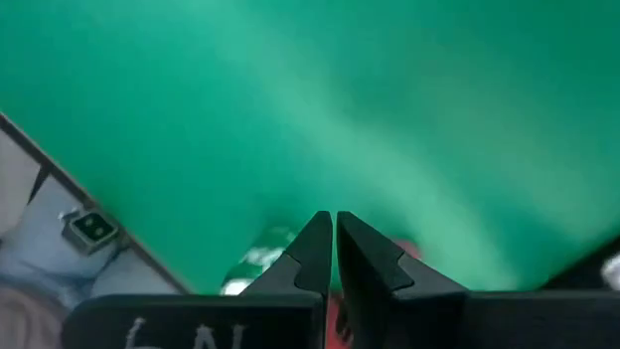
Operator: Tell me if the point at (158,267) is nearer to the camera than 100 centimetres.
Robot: Yep
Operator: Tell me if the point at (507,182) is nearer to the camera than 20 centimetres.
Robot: Nope
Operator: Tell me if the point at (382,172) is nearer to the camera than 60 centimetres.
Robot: Yep
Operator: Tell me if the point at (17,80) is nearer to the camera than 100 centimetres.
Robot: Yep
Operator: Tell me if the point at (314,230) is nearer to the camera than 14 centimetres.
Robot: Yep
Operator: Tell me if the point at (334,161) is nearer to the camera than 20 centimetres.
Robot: Nope
